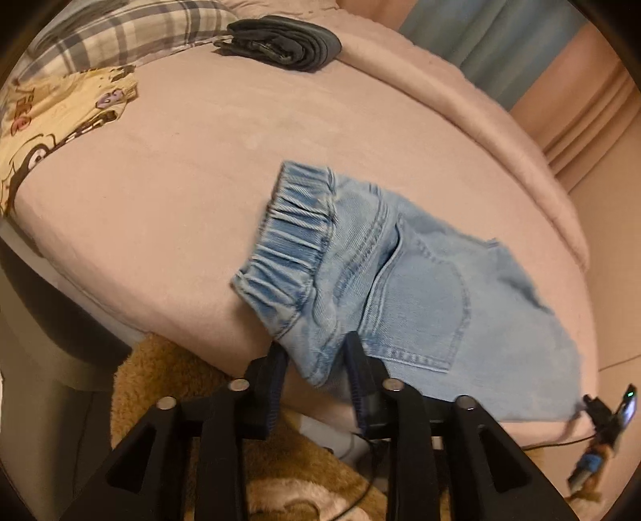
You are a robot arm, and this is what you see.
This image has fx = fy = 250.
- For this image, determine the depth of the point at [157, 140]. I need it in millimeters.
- Roughly 175 mm from the viewpoint.
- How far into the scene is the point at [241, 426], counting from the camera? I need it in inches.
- Close to 2.4 in.
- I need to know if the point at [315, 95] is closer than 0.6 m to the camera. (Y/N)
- Y
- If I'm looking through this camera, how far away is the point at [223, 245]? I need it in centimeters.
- Looks like 15.6 cm.
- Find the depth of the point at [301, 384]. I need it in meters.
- Its depth is about 0.142 m.
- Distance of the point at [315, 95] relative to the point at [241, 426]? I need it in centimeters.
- About 39.5 cm apart.
